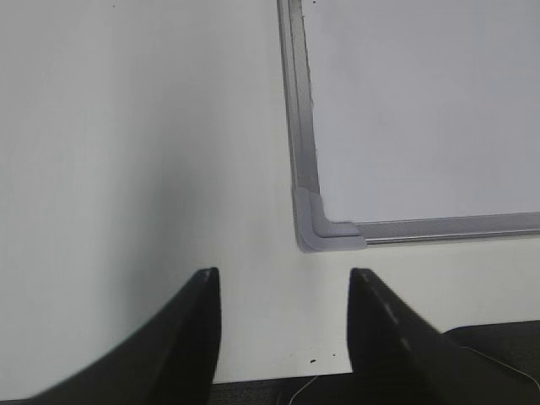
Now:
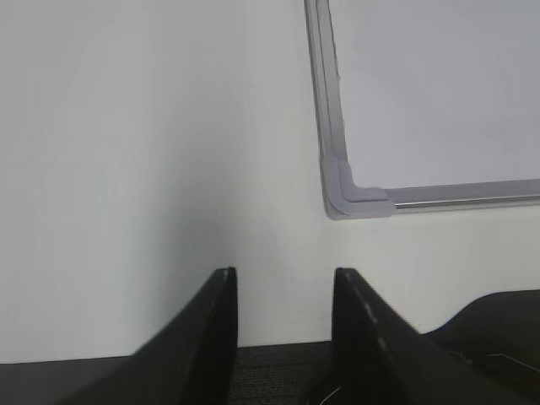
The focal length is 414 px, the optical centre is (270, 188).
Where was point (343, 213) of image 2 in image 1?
[315, 249]
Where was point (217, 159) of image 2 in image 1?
[185, 188]
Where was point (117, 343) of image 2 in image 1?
hidden
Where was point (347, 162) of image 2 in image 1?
[319, 194]
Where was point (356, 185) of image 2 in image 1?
[328, 219]
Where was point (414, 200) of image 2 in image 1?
[386, 235]
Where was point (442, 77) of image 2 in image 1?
[417, 105]
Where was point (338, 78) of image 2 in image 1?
[312, 103]
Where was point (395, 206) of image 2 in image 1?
[366, 241]
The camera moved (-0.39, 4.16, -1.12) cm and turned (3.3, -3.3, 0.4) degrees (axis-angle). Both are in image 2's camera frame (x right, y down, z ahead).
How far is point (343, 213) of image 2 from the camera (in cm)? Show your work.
In image 1: (315, 249)
Lens distortion: small
With the camera's turn undone = (315, 249) rotated by (-3.3, 3.3, -0.4) degrees = (340, 274)
Disparity in y = 274 - 213 = 61 px
Pixels from centre = 274 - 188 = 86 px
Depth = (focal length · move down - pixels from centre · move ahead) / disparity = (414 · 4.16 - 86 · (-1.12)) / 61 = (1722.24 - (-96.32)) / 61 = 1818.56 / 61 = 29.8 cm
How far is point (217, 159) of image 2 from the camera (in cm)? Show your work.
In image 1: (185, 188)
Lens distortion: small
With the camera's turn undone = (185, 188) rotated by (-3.3, 3.3, -0.4) degrees = (210, 212)
Disparity in y = 212 - 159 = 53 px
Pixels from centre = 212 - 188 = 24 px
Depth = (focal length · move down - pixels from centre · move ahead) / disparity = (414 · 4.16 - 24 · (-1.12)) / 53 = (1722.24 - (-26.88)) / 53 = 1749.12 / 53 = 33.0 cm
